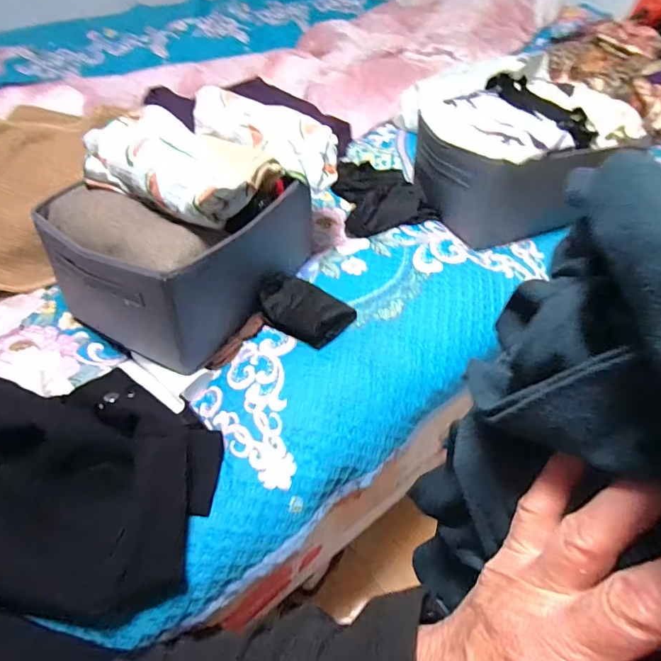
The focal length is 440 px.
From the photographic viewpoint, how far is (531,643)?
0.486ft

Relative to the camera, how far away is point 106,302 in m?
0.616

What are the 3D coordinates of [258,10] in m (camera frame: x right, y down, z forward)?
(-0.280, -1.263, 1.690)

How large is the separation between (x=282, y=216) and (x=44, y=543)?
512 millimetres

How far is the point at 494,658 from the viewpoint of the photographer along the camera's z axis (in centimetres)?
15.7

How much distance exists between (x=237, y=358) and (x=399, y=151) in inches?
26.61

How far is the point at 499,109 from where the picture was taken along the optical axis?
78.7 centimetres

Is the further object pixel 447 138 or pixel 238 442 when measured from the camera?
pixel 447 138

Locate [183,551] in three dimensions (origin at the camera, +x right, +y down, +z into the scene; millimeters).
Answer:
(-165, 250, 517)

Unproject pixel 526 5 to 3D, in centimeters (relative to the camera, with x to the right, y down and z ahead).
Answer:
(66.5, -110.1, 142.0)

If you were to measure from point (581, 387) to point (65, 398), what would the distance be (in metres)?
0.560

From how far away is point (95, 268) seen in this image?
557 millimetres

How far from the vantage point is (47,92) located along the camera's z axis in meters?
0.947

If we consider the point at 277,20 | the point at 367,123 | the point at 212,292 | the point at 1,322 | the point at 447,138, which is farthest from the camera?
the point at 277,20

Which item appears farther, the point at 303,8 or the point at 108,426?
the point at 303,8

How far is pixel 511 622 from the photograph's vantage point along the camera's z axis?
0.158 metres

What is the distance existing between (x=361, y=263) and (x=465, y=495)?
62.6 centimetres

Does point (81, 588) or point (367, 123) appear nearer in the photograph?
point (81, 588)

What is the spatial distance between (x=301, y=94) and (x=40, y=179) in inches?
26.59

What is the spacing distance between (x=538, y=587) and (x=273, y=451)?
0.458 metres

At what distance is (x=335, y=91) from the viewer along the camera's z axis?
1.174 meters

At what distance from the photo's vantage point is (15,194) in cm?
76.6

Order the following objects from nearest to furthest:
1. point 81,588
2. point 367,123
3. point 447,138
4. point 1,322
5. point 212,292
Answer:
point 81,588 < point 212,292 < point 1,322 < point 447,138 < point 367,123
